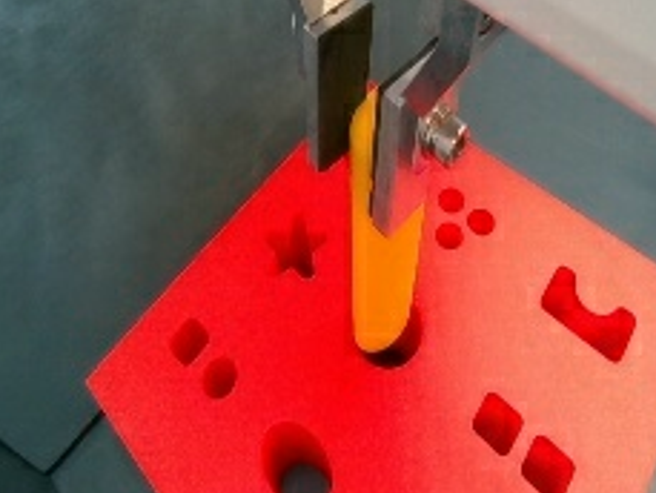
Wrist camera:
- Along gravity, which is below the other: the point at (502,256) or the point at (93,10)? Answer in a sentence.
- Of the point at (502,256) and the point at (93,10), the point at (502,256) is lower.
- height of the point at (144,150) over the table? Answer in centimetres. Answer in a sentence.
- Measured up from the table, the point at (144,150) is at 6.3 cm.
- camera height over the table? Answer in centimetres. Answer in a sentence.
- The camera is 25.3 cm above the table.
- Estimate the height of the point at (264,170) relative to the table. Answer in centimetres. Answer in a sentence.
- Measured up from the table, the point at (264,170) is at 2.2 cm.
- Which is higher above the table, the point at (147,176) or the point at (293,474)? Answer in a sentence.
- Of the point at (147,176) and the point at (293,474), the point at (147,176) is higher.
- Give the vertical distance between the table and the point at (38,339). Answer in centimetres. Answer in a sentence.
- Relative to the table, the height of the point at (38,339) is 3.9 cm.
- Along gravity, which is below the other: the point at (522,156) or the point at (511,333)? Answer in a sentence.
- Of the point at (522,156) and the point at (511,333), the point at (522,156) is lower.
